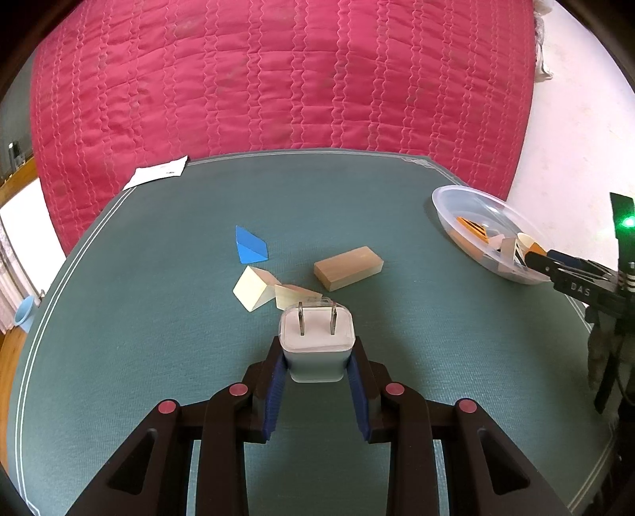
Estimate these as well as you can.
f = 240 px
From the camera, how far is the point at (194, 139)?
17.7 inches
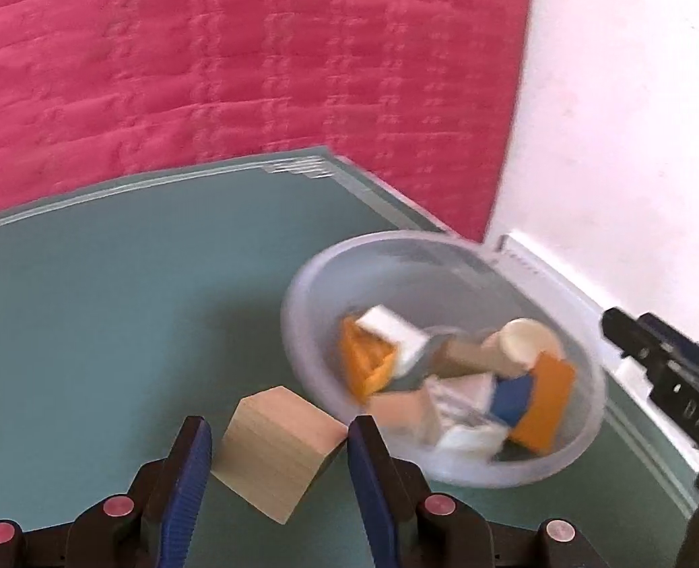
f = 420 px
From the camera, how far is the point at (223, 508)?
6.9 inches
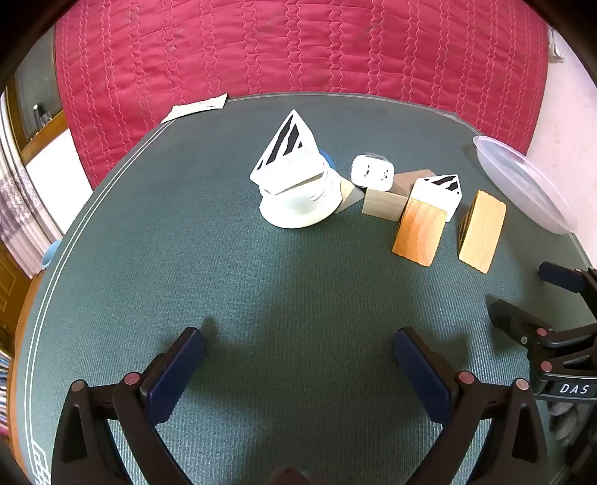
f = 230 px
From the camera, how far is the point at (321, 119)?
12.1 inches
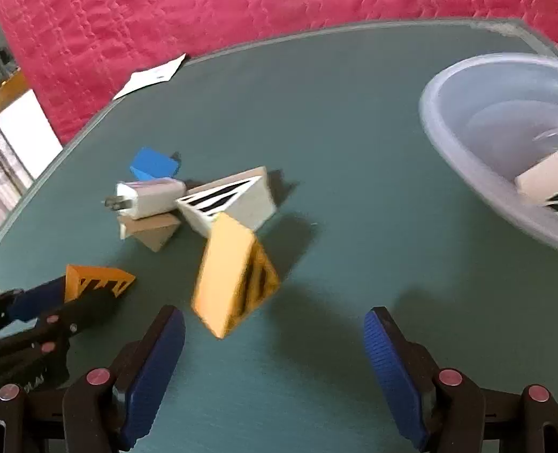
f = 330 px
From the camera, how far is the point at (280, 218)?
8.1 inches
